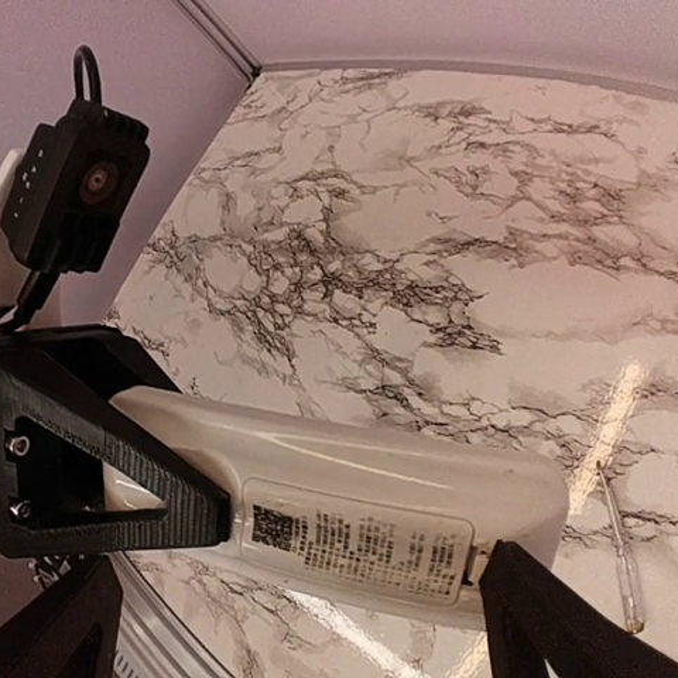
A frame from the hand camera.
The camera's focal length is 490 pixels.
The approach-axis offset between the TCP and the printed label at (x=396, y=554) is 9 mm.
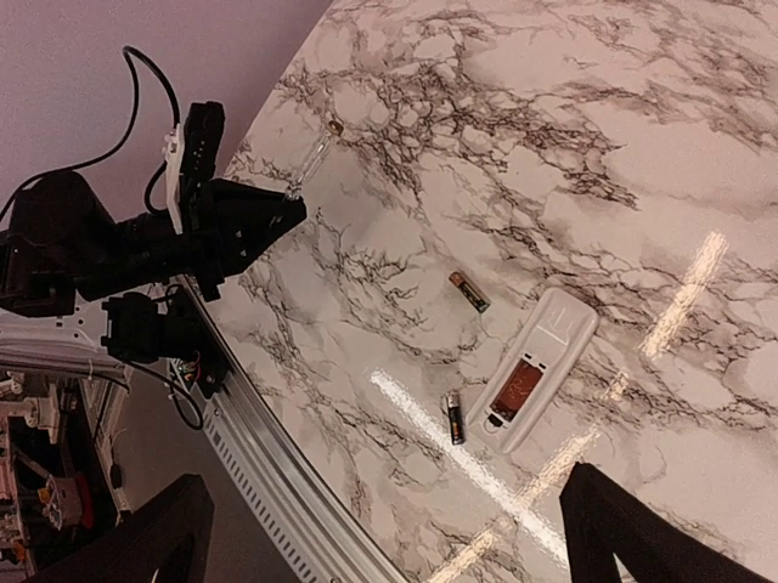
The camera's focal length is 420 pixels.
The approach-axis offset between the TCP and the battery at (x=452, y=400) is 200 mm.
